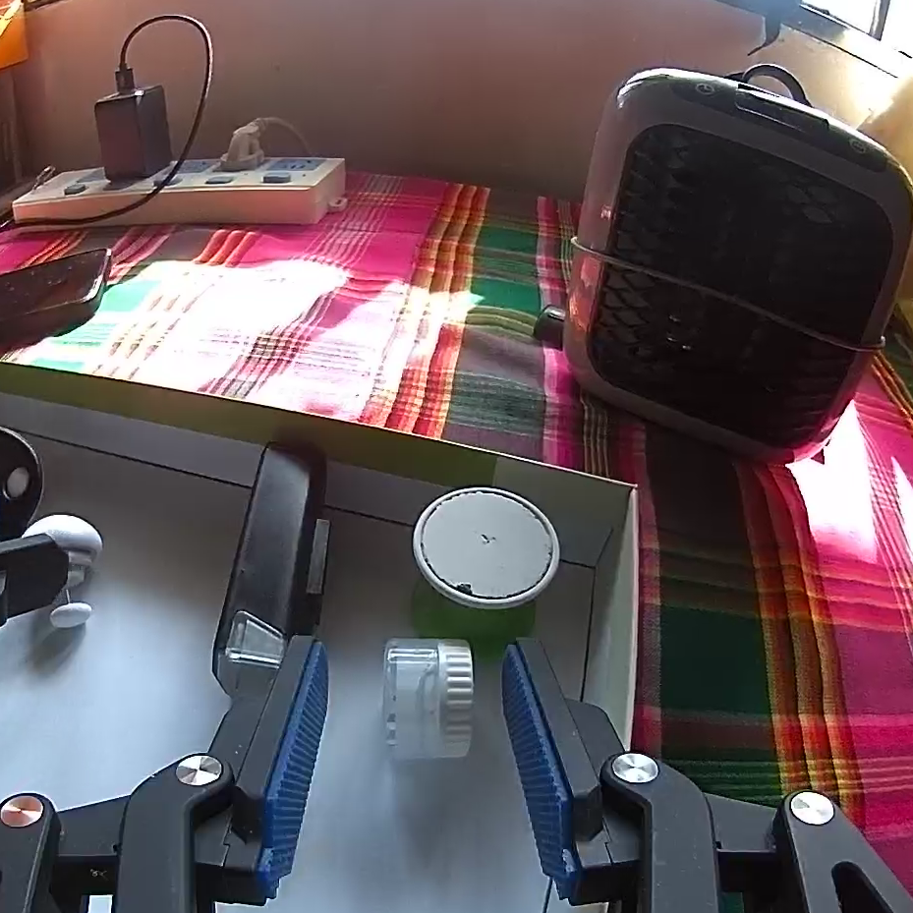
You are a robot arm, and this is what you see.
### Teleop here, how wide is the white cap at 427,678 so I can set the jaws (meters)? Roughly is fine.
0.02 m

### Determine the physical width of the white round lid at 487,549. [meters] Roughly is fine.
0.03 m

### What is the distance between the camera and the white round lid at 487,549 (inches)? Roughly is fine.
5 in

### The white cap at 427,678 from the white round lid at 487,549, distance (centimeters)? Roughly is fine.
3 cm

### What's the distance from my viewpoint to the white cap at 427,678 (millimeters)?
121 mm

